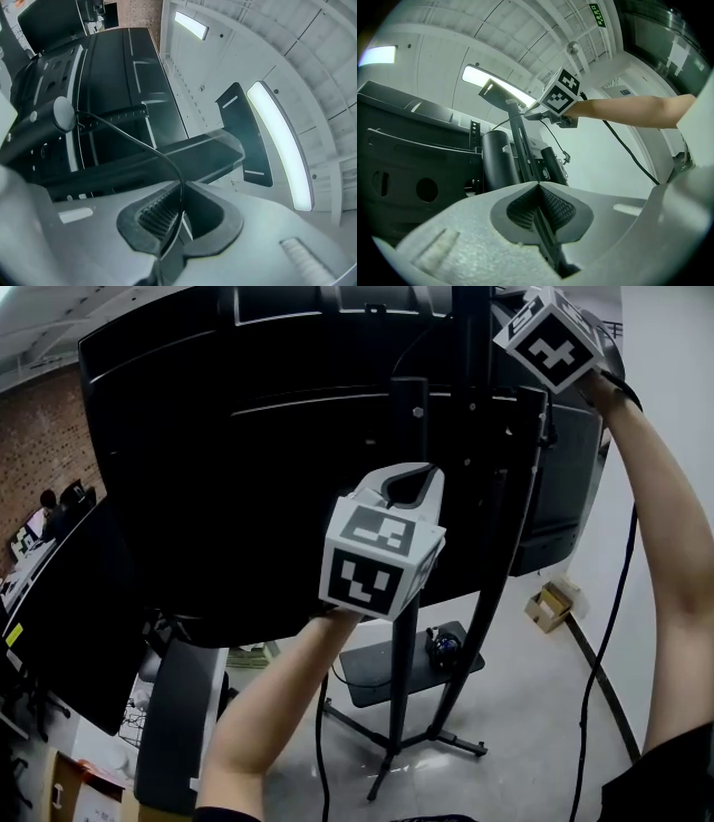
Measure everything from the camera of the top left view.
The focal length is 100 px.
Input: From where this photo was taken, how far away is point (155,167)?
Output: About 13.3 cm.
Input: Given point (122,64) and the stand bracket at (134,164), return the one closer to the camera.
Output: The stand bracket at (134,164).
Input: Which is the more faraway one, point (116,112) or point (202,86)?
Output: Point (202,86).
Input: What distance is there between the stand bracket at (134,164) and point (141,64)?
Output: About 31.5 cm.
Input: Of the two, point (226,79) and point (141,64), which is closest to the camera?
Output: Point (141,64).
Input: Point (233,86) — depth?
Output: About 19.5 cm.
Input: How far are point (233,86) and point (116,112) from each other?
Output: About 26.8 cm.
